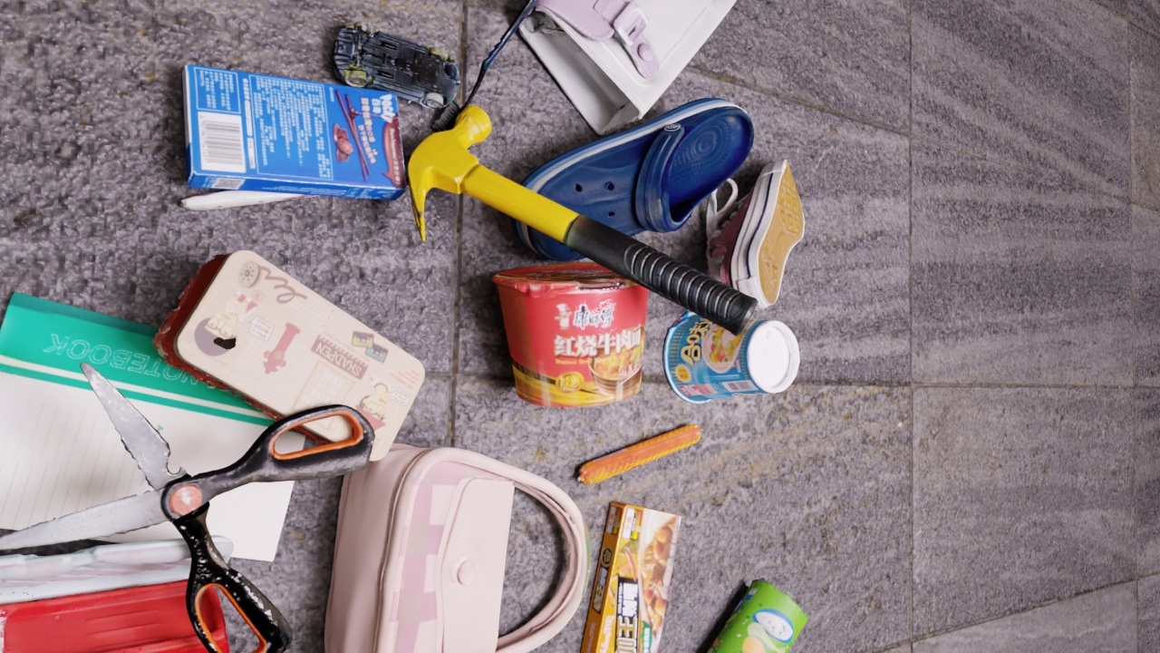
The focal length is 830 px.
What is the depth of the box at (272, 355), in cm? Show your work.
Edge pixels: (183, 293), (408, 414)
True size across the line of sight ≈ 18.4 cm
Size in the image = sqrt((408 - 183)^2 + (414 - 293)^2) = 255 px
Distance = focal length * true size / size in the image = 830 * 18.4 / 255 = 59.9 cm
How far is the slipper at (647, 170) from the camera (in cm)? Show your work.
Edge pixels: (517, 233), (753, 138)
True size across the line of sight ≈ 23.0 cm
Size in the image = sqrt((753 - 517)^2 + (233 - 138)^2) = 254 px
Distance = focal length * true size / size in the image = 830 * 23.0 / 254 = 75.2 cm
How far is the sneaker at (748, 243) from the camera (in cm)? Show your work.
Edge pixels: (766, 165), (765, 308)
True size across the line of sight ≈ 15.0 cm
Size in the image = sqrt((766 - 765)^2 + (308 - 165)^2) = 143 px
Distance = focal length * true size / size in the image = 830 * 15.0 / 143 = 87.1 cm
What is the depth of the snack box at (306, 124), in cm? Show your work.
Edge pixels: (185, 127), (402, 141)
True size across the line of sight ≈ 16.4 cm
Size in the image = sqrt((402 - 185)^2 + (141 - 127)^2) = 217 px
Distance = focal length * true size / size in the image = 830 * 16.4 / 217 = 62.7 cm
